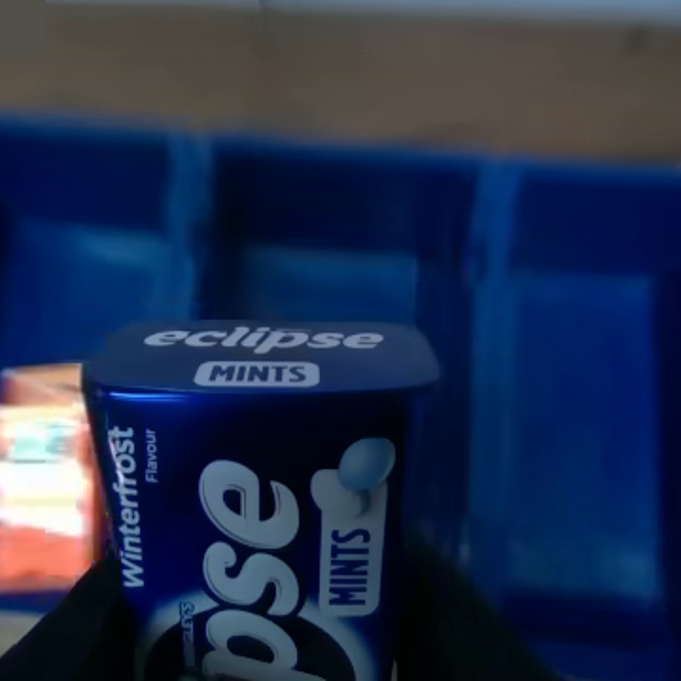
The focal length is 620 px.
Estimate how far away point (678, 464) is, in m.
0.241
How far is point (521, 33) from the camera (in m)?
0.310
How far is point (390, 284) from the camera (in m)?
0.275
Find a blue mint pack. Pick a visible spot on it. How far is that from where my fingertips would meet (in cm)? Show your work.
Where the fingertips would meet: at (286, 537), depth ≈ 9.9 cm
Blue mint pack: at (256, 413), depth ≈ 6.0 cm
Ahead = object depth − fingertip depth = 6.0 − 9.9 = -3.9 cm
Right of the fingertips ≈ -0.3 cm
Down from the fingertips ≈ -2.4 cm
Straight-line distance = √(ahead² + right² + down²) = √((-3.9)² + (-0.3)² + (-2.4)²) = 4.6 cm
